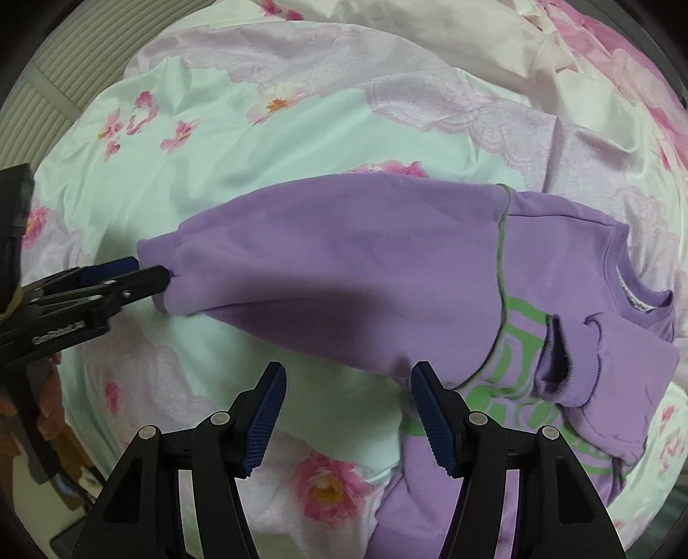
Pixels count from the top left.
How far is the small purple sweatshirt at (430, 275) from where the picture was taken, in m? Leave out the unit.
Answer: 0.144
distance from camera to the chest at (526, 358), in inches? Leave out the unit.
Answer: 5.4
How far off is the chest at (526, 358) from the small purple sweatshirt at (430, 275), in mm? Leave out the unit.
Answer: 86
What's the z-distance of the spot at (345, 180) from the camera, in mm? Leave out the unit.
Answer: 143
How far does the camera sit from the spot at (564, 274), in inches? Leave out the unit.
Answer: 5.9
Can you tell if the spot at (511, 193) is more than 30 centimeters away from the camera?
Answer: no
